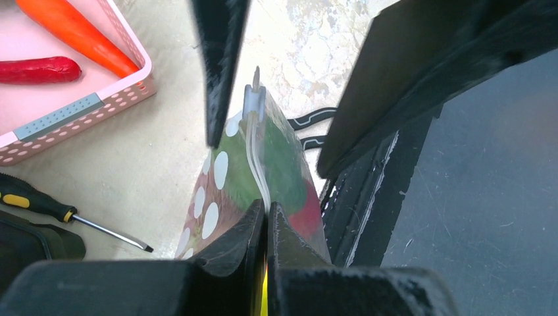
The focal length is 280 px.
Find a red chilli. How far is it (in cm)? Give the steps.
Pixel: (39, 69)
Endpoints: (39, 59), (41, 84)
Size in pixels = √((41 − 39)² + (84 − 59)²) = 25 px
Actual size ≈ 2.9 cm
Depth = focal length × actual size ÷ size in pixels = 280 × 2.9 ÷ 25 = 32.5 cm
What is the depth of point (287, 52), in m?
0.438
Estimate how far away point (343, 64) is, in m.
0.456
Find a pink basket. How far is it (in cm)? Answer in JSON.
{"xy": [85, 108], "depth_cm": 28.6}
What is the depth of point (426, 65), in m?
0.076
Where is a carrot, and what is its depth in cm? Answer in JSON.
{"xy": [72, 29], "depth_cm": 33.8}
